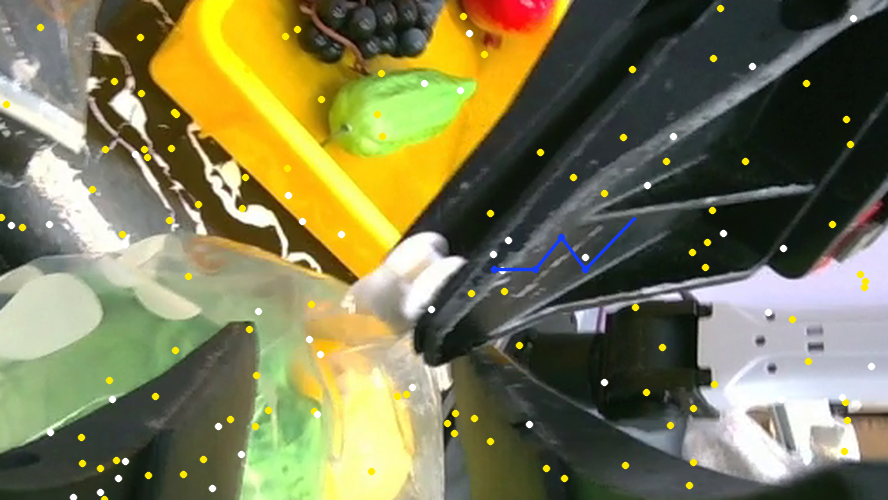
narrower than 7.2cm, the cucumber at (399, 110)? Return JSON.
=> {"result": true}
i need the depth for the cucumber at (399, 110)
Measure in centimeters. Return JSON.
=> {"result_cm": 39.2}
